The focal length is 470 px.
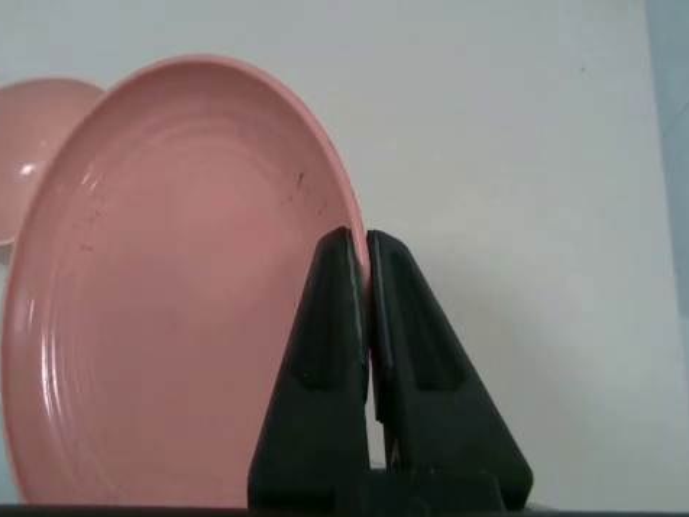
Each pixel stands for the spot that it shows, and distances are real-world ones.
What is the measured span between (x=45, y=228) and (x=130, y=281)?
0.046 meters

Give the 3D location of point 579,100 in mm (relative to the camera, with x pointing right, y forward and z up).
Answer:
(230, 473, 155)

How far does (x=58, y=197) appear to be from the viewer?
0.189 meters

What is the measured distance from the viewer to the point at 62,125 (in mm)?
361

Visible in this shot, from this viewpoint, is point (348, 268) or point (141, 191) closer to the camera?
point (348, 268)

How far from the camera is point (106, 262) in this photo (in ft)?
0.619

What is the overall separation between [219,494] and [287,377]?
0.088m

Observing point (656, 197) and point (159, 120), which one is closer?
point (159, 120)

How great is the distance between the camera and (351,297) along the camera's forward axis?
102 millimetres

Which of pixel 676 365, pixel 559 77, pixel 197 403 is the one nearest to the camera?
pixel 197 403

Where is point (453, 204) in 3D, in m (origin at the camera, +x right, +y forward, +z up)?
(0.091, 0.402, 0.045)

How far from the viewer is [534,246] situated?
38.2 cm

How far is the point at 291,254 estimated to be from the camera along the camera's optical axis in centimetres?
14.9

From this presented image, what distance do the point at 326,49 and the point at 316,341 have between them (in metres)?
0.488

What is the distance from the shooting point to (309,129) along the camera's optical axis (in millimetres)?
137

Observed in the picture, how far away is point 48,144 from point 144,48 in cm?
20.5

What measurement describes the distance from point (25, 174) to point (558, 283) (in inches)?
16.66

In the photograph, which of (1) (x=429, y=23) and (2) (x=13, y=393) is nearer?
(2) (x=13, y=393)

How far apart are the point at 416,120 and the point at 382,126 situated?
34mm

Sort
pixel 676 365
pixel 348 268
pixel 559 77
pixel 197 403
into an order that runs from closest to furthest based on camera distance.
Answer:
pixel 348 268, pixel 197 403, pixel 676 365, pixel 559 77

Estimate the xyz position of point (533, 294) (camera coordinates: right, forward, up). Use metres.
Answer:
(0.140, 0.358, -0.027)

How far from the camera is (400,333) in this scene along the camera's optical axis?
0.312 ft

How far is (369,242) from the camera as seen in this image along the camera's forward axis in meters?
0.121
